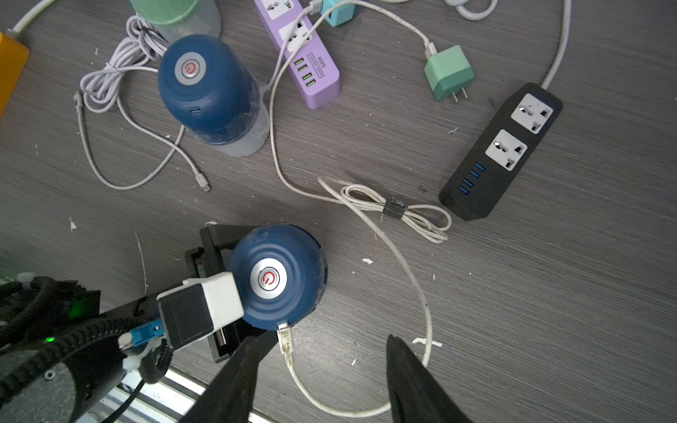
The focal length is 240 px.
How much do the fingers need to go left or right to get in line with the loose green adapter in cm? Right: 14.6cm.
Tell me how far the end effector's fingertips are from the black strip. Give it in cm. 28.6cm.
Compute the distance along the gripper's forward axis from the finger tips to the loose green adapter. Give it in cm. 26.4cm.
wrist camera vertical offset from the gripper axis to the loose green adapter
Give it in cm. Up: 10.1cm.
